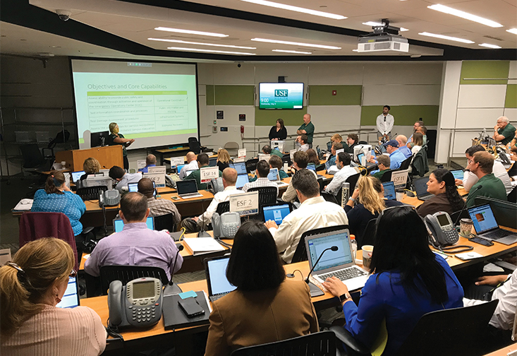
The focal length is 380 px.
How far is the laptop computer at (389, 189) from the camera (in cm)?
537.9
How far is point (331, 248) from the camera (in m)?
2.81
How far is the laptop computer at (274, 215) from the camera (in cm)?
424.6
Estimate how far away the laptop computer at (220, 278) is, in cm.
260.2
